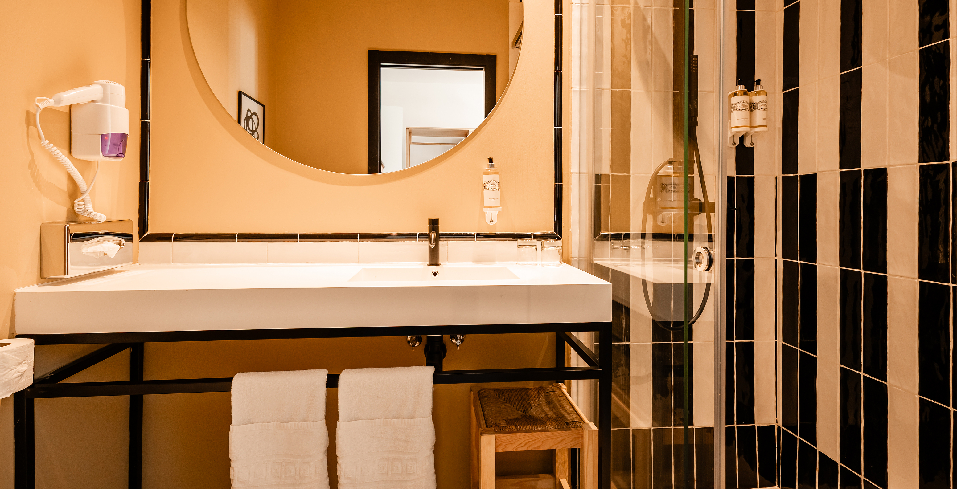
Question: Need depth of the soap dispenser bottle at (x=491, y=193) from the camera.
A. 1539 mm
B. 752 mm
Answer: A. 1539 mm

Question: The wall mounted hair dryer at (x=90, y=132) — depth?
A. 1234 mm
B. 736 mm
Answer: A. 1234 mm

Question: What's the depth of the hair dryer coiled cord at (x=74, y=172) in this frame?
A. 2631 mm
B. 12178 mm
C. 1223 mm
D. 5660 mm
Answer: C. 1223 mm

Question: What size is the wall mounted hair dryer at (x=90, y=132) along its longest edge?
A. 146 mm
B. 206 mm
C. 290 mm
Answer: C. 290 mm

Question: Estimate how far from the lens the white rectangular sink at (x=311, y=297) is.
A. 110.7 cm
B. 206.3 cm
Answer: A. 110.7 cm

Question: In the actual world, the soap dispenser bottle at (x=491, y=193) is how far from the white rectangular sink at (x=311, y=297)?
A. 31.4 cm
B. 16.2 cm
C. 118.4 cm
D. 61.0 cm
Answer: D. 61.0 cm

